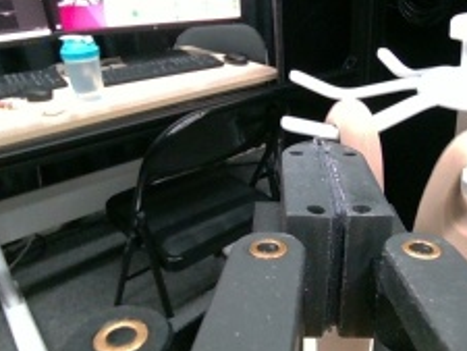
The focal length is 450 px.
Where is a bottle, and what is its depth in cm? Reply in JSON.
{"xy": [79, 52], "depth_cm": 114.5}
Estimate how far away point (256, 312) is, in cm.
6.1
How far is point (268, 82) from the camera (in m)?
1.434
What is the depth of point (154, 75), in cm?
139.1
